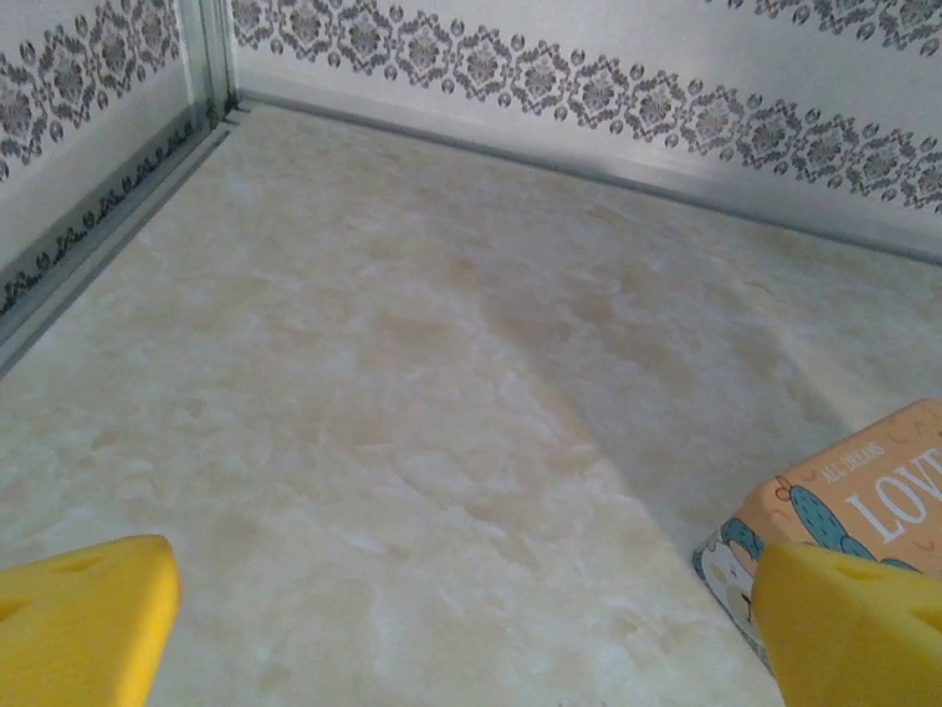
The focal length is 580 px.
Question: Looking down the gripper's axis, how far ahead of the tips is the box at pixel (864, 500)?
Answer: About 0.155m, forward only.

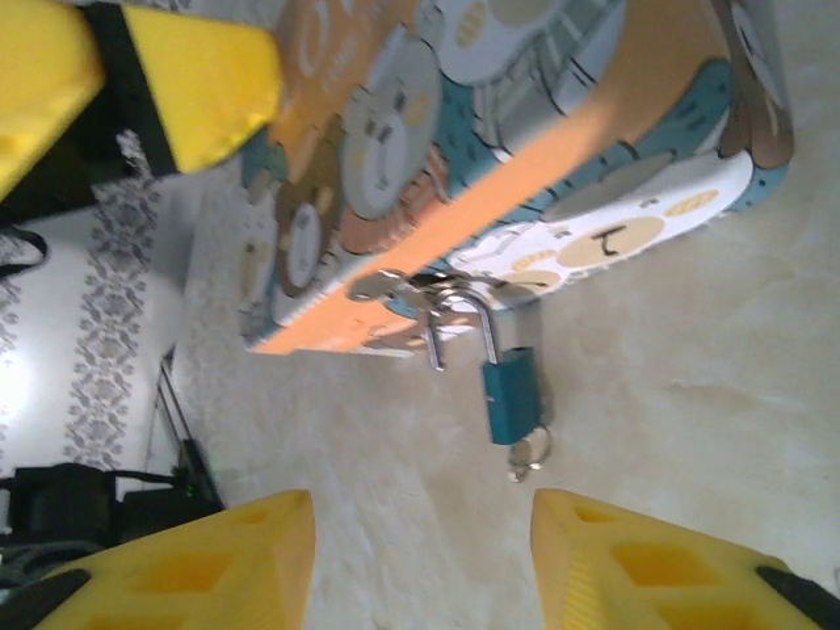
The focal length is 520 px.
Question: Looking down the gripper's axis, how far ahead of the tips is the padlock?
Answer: About 0.061m, forward only.

